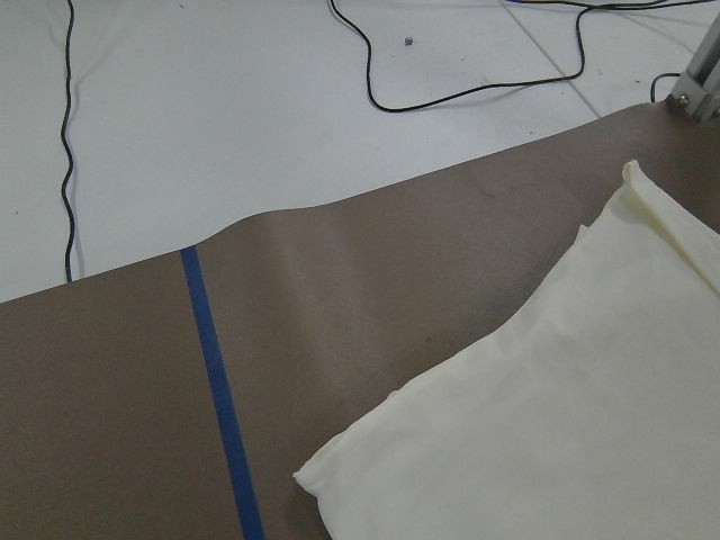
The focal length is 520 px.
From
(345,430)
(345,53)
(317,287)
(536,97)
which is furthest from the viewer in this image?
(345,53)

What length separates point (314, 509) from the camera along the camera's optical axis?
0.263 meters

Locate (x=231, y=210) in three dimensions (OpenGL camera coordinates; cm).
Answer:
(-12.2, 5.9, -49.5)

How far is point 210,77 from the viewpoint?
0.594 metres

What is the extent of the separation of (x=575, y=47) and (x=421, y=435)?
522 millimetres

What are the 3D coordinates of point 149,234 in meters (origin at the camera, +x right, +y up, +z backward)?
(-0.195, 0.036, -0.484)

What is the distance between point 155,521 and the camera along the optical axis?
0.261 metres

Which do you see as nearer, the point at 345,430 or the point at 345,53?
the point at 345,430

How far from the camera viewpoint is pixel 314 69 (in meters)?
0.595

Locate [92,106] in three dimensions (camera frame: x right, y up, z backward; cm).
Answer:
(-29.6, 18.4, -57.7)

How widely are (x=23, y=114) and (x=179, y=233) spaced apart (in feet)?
0.867

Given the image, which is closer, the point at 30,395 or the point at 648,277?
the point at 30,395

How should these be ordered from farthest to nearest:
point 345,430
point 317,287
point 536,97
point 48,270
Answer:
point 536,97 > point 48,270 > point 317,287 > point 345,430

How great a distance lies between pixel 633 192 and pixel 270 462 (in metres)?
0.274

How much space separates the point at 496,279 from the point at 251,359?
15.6 cm

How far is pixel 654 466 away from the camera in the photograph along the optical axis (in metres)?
0.263

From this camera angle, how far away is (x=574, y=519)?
25.4cm

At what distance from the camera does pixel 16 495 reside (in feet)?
0.882

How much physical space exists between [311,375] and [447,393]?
0.077m

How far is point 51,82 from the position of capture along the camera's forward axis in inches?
23.63

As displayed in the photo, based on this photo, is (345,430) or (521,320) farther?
(521,320)

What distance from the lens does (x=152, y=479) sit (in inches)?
10.67

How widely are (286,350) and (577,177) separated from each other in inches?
9.13
